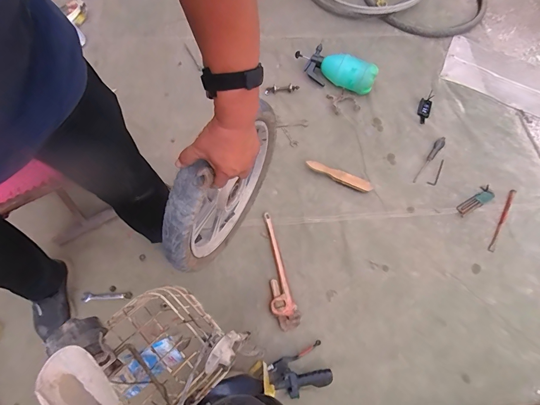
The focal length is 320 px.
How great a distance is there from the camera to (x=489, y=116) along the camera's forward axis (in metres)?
1.277

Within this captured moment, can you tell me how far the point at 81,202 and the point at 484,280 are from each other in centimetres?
135.7

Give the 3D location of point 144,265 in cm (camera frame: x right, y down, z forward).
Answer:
(-41.6, 20.8, 104.2)

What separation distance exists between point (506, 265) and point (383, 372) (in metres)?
0.568

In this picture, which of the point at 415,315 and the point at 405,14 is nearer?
the point at 415,315

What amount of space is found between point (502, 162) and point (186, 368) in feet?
4.279

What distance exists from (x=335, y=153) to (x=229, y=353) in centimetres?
88.5

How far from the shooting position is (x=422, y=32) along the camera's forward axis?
4.858 ft

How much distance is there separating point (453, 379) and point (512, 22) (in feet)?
5.024

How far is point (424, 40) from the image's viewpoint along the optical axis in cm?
146.7

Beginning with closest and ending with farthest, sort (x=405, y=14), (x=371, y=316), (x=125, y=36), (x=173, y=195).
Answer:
(x=173, y=195) < (x=371, y=316) < (x=125, y=36) < (x=405, y=14)

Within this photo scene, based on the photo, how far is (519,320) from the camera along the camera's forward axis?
1.013 meters

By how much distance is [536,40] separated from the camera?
1333mm

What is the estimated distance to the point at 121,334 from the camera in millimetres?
547

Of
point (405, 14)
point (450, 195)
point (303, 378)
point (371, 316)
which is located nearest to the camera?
point (303, 378)

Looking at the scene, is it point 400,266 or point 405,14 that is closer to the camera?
point 400,266

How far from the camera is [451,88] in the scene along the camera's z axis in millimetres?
1338

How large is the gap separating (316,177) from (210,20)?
900 millimetres

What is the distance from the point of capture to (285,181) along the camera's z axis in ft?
3.860

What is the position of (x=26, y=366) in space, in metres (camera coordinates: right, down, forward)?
(-0.712, 0.480, 0.921)

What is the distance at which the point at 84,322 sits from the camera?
1.783 ft

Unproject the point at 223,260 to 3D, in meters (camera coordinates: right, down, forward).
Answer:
(-0.159, 0.197, 1.079)

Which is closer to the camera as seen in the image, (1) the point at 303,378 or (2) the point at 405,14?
(1) the point at 303,378
